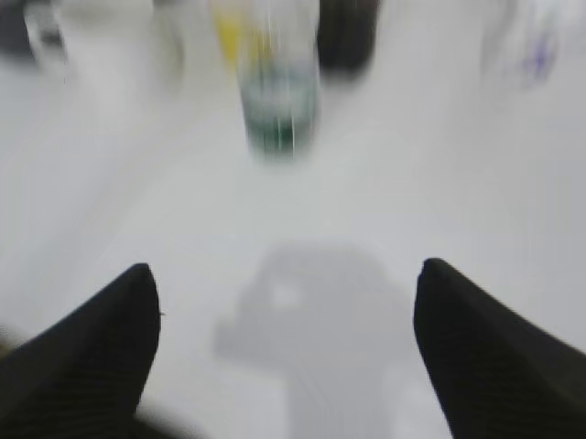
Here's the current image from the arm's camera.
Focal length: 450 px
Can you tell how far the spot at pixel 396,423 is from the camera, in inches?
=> Estimated at 11.0 in.
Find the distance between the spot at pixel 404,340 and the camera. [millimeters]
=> It's 306 mm away.
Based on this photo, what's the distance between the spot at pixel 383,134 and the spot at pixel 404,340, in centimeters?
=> They're about 18.5 cm apart.
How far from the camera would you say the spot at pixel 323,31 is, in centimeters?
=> The depth is 43.3 cm.
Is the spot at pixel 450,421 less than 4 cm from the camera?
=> nope
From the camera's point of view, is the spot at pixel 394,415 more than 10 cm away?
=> yep
